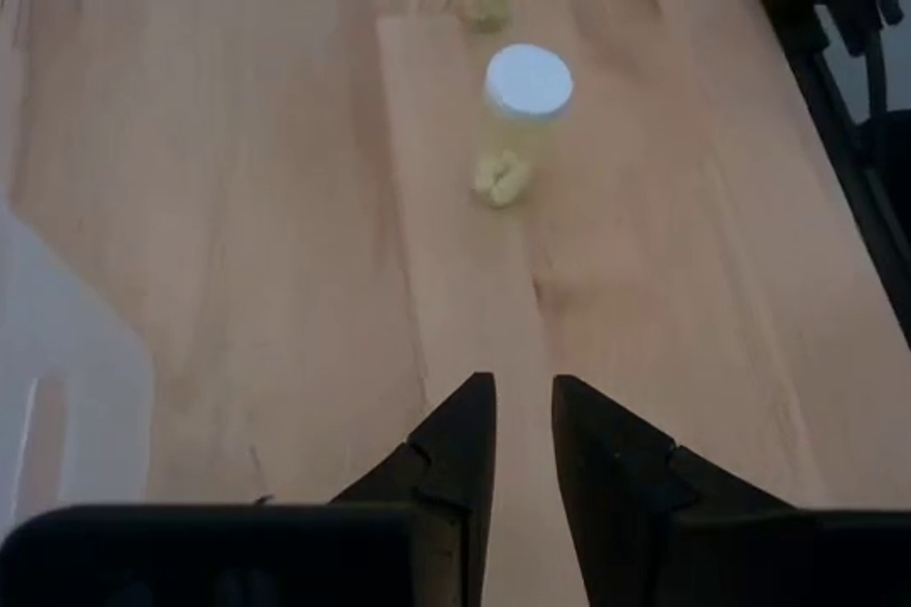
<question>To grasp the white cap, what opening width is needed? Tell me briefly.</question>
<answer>The real width of the white cap is roughly 2.5 centimeters.</answer>
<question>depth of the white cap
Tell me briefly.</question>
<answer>From where the picture was taken, the white cap is about 16.2 centimeters away.</answer>
